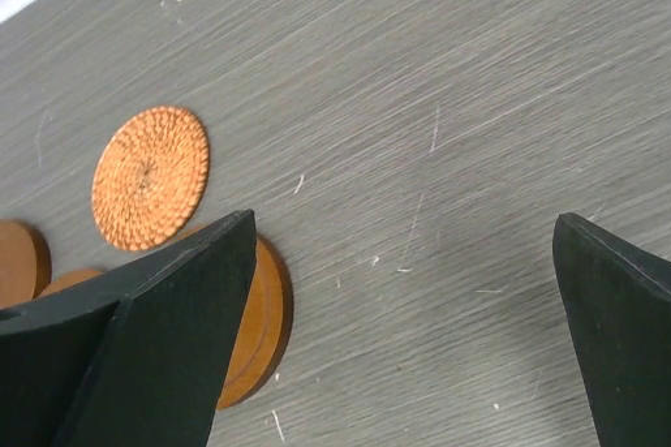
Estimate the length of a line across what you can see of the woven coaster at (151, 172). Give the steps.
Actual span ≈ 10.6 cm
Opposite edges: (116, 246), (184, 110)
Span in pixels = √((184 − 116)² + (246 − 110)²) = 152 px
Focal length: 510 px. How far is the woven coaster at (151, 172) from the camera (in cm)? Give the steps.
Depth = focal length × actual span / span in pixels = 510 × 10.6 / 152 = 35.6 cm
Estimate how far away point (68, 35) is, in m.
0.454
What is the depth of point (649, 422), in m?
0.090
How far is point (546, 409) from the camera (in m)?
0.233
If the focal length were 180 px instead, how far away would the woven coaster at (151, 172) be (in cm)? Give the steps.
Depth = focal length × actual span / span in pixels = 180 × 10.6 / 152 = 12.6 cm
